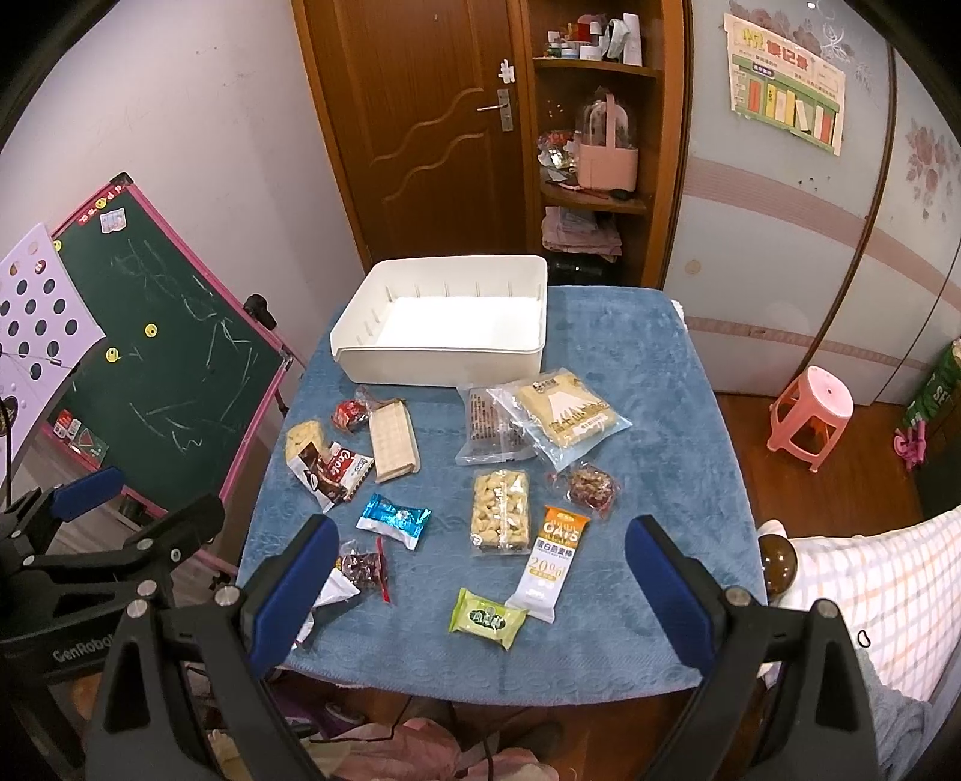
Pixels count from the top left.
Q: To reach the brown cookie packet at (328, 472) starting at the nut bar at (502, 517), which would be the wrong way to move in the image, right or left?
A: Right
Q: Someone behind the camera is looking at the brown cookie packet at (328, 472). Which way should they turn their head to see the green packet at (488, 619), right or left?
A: Right
